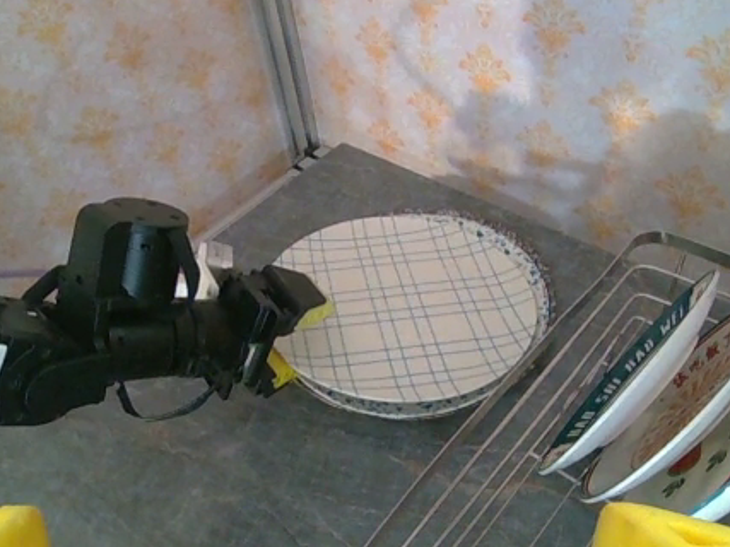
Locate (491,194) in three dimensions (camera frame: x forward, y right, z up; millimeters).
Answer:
(767, 141, 89)

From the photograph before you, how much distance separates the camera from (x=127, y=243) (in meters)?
0.409

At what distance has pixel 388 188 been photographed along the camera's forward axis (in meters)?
0.815

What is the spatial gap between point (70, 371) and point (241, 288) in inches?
5.61

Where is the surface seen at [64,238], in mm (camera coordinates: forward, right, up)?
(735, -341, 40)

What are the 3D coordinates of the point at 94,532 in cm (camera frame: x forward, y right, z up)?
(54.2, -22.7, -21.8)

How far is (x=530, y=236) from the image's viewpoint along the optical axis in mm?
724

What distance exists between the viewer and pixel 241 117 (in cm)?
85.5

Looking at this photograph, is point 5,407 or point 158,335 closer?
point 5,407

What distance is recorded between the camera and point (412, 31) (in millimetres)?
702

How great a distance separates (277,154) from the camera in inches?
36.64

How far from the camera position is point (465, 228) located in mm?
701

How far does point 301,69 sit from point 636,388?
0.617 meters

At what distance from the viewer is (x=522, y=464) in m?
0.541

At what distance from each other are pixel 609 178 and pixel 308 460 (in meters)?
0.381

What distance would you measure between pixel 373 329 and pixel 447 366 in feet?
0.264

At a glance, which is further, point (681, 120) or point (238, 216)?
point (238, 216)

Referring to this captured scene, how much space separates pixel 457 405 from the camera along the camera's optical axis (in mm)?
557

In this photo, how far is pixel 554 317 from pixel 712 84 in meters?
0.227

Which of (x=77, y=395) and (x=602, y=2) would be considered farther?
(x=602, y=2)

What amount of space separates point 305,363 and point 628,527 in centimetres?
53.0

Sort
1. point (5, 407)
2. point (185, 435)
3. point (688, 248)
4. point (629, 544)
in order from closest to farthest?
1. point (629, 544)
2. point (5, 407)
3. point (688, 248)
4. point (185, 435)

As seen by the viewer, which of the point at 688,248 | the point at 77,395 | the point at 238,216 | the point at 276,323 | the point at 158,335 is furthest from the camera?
the point at 238,216
